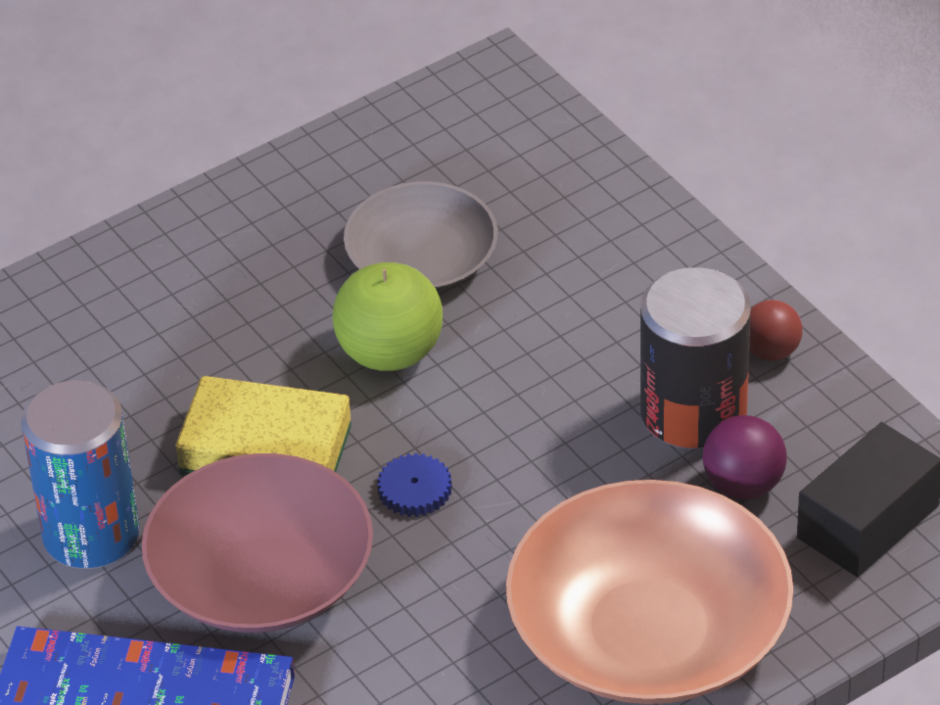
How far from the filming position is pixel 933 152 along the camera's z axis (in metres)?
3.706

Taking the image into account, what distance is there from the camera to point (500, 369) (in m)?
2.458

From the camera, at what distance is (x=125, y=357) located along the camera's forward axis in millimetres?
2479

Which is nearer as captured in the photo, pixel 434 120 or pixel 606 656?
pixel 606 656

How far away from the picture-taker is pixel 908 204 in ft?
11.982

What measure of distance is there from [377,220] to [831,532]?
451mm

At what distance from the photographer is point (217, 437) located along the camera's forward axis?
2.380m

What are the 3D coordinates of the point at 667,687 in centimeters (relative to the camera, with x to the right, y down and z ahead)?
(12.7, 21.6, 224.4)

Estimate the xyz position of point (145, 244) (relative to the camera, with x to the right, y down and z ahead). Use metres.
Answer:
(-0.238, -0.079, 2.559)

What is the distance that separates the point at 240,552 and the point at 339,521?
7.0 cm

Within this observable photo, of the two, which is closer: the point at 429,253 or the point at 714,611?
the point at 714,611

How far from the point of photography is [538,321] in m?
2.490

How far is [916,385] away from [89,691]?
55.95 inches

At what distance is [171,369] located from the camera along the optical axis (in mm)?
2469

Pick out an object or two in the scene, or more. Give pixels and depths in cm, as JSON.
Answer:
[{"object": "box", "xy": [869, 498], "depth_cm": 229.9}, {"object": "bowl", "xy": [649, 590], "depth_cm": 230.7}]

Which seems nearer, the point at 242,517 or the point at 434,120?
the point at 242,517

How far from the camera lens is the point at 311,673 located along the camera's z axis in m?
2.273

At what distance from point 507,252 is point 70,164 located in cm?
128.8
